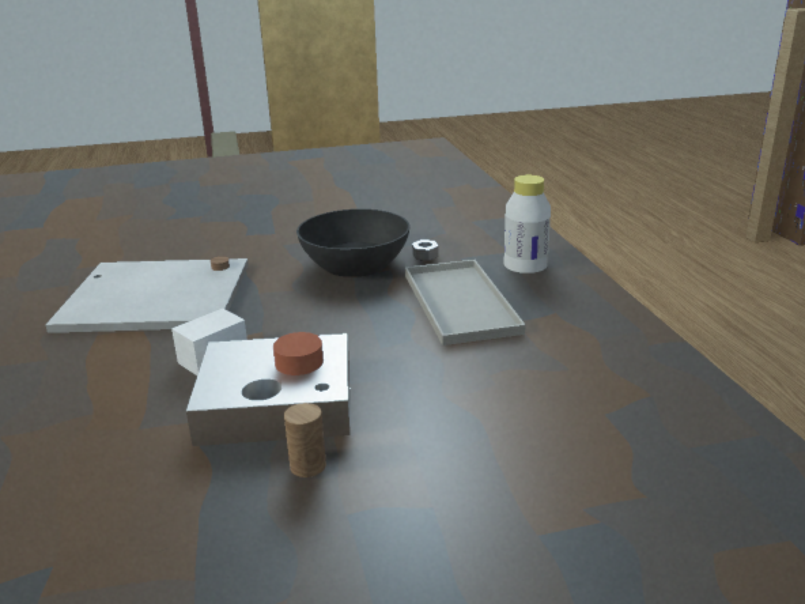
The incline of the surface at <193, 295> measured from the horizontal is 0 degrees.
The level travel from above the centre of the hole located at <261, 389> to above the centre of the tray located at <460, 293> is 25 centimeters.
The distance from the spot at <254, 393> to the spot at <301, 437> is 9 centimeters.
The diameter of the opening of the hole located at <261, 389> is 3 centimeters.
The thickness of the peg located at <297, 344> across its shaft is 4 centimeters.
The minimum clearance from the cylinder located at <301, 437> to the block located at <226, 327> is 14 centimeters.
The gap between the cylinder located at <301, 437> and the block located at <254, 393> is 2 centimeters.
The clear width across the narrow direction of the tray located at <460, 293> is 7 centimeters.
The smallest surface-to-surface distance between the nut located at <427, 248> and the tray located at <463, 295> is 3 centimeters.
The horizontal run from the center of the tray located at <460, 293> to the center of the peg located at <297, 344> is 21 centimeters.
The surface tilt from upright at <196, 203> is 90 degrees.
